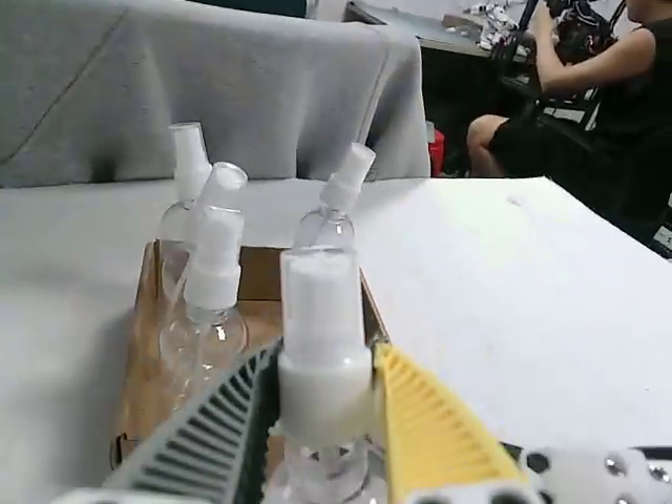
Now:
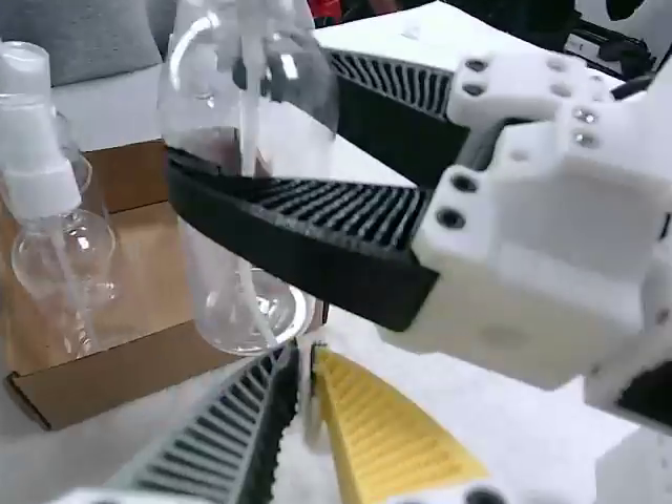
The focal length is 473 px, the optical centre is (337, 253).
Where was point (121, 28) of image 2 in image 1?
[272, 147]
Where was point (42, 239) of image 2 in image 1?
[192, 324]
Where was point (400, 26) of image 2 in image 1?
[508, 192]
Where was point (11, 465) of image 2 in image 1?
out of view
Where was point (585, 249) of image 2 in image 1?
out of view
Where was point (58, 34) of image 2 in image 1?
[223, 140]
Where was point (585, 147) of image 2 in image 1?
out of view
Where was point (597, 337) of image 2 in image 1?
out of view
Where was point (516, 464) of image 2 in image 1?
out of view
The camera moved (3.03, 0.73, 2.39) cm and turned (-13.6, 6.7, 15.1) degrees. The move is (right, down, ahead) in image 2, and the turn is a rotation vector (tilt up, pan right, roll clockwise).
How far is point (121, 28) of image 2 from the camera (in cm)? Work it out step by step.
Match in image 1: (272, 147)
Lens distortion: small
Corrected for the turn = (272, 147) rotated by (13.6, -6.7, -15.1) degrees = (162, 48)
Disparity in x = 162 - 121 = 41 px
Pixels from centre = 162 - 337 = -175 px
Depth = (focal length * move right - pixels from centre * move ahead) / disparity = (473 * 3.03 - (-175) * 2.39) / 41 = (1433.19 - (-418.25)) / 41 = 1851.44 / 41 = 45.2 cm
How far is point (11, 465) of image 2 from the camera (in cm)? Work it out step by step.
Match in image 1: out of view, so can't triangulate
Estimated depth ~ 22.6 cm
